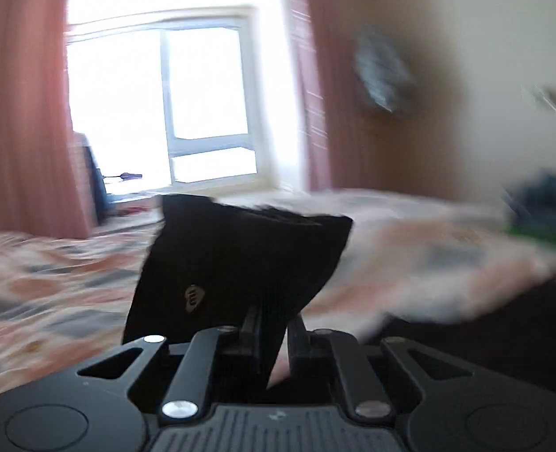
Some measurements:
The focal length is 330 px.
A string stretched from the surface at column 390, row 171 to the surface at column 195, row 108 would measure 1.69 m.
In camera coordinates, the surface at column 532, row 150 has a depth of 1.36 m.
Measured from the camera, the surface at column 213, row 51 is 2.62 m away.
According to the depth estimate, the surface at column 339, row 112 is 2.12 m from the camera.
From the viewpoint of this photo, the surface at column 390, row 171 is 2.36 m away.
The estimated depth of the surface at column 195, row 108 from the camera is 2.66 m.
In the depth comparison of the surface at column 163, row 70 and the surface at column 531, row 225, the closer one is the surface at column 531, row 225.
